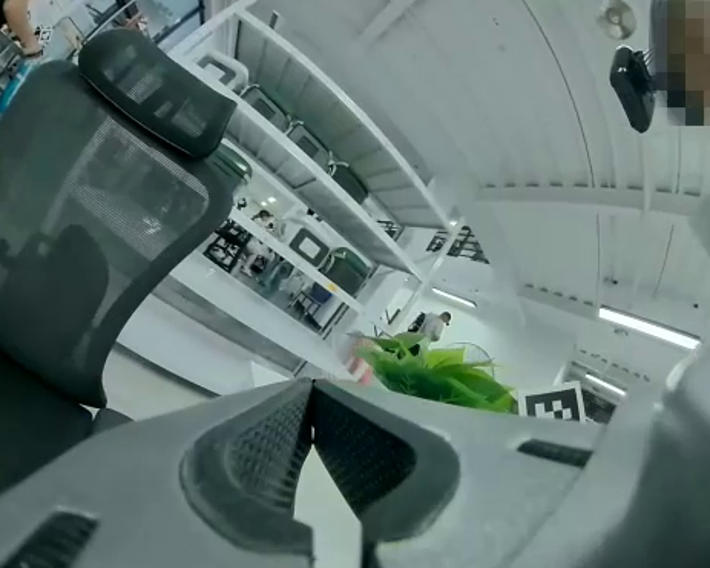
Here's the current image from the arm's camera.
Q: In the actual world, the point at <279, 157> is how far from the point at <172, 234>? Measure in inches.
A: 41.0 in
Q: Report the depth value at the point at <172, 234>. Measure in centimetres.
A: 31.8 cm
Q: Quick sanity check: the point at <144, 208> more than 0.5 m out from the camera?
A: No
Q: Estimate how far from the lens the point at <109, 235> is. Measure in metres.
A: 0.245 m
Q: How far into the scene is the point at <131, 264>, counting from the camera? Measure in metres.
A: 0.276 m
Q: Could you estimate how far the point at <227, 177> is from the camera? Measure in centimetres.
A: 97.6 cm
